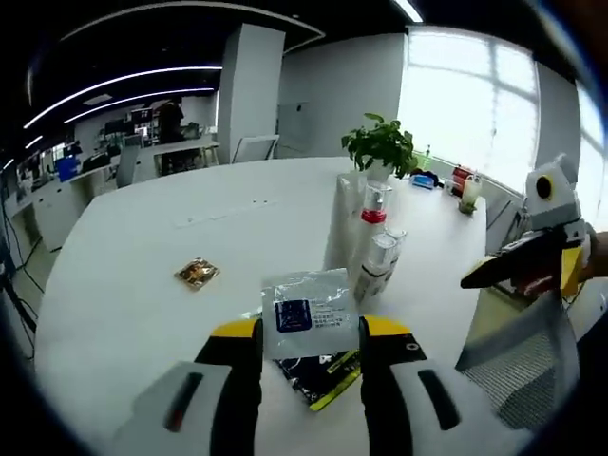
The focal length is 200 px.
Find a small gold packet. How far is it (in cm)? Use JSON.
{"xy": [197, 274], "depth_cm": 30.1}
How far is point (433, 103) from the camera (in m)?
1.664
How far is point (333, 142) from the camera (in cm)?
282.9
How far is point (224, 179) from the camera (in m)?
0.785
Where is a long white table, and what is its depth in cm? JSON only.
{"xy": [142, 247], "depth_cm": 33.3}
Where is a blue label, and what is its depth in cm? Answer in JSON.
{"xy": [306, 313], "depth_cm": 12.2}
